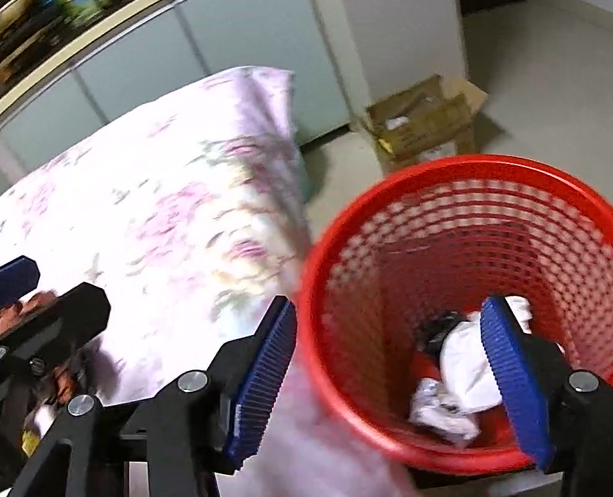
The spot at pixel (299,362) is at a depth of 21.8 centimeters.
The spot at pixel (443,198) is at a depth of 28.0 centimeters.
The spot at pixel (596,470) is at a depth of 4.6 centimeters.
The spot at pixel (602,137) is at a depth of 99.4 centimeters.
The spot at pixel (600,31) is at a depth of 132.7 centimeters.
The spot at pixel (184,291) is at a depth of 25.6 centimeters.
